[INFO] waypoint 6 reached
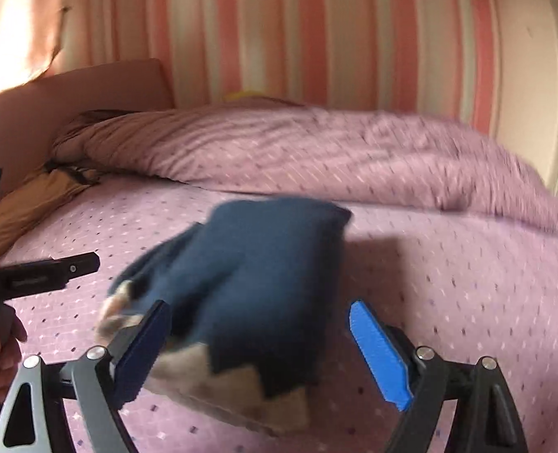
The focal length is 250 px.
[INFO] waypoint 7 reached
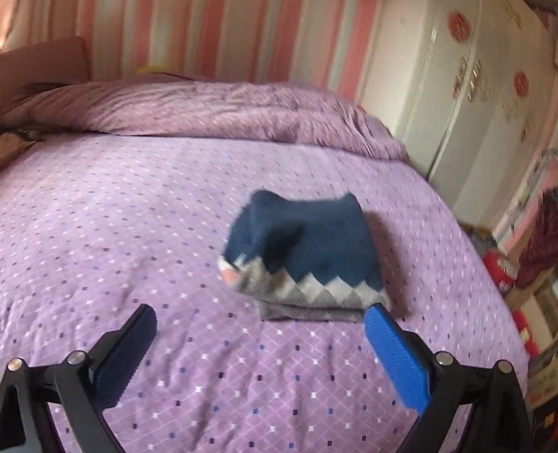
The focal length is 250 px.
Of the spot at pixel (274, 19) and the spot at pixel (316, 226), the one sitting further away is the spot at pixel (274, 19).
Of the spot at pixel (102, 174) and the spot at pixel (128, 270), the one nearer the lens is the spot at pixel (128, 270).
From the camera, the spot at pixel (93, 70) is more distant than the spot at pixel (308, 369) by 39.8 inches.
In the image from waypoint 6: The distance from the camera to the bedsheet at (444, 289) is 13.5 inches.
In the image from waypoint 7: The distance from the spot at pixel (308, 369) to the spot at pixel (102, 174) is 28.7 inches.
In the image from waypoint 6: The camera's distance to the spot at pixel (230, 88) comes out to 56.2 inches.
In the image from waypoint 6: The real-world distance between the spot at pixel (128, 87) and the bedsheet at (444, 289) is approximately 66.8 inches.
